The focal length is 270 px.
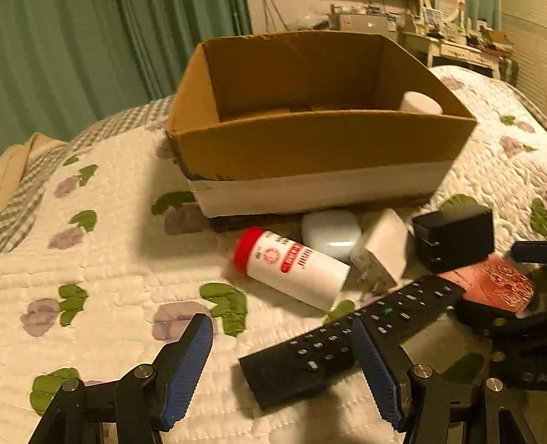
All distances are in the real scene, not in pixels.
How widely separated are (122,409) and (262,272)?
12.5 centimetres

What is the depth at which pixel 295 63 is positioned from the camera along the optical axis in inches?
10.81

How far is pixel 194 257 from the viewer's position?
20.3cm

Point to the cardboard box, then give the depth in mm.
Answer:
(313, 150), 158 mm

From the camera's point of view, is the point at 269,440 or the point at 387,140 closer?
the point at 269,440

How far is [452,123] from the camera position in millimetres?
146

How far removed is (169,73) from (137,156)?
194.7cm

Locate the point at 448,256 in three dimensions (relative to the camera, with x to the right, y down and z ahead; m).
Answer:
(0.128, 0.022, 0.163)

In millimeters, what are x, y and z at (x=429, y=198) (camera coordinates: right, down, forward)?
(147, -26, 221)

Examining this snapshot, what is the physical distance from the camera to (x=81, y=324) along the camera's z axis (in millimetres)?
150

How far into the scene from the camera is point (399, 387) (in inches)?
2.38

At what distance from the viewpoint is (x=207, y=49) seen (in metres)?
0.24

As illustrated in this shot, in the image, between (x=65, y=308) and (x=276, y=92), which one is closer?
(x=65, y=308)

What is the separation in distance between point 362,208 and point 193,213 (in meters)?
0.15

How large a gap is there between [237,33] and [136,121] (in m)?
1.78

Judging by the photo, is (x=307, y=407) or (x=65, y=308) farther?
(x=65, y=308)

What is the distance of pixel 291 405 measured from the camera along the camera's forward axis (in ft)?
0.37

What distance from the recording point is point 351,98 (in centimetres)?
31.9
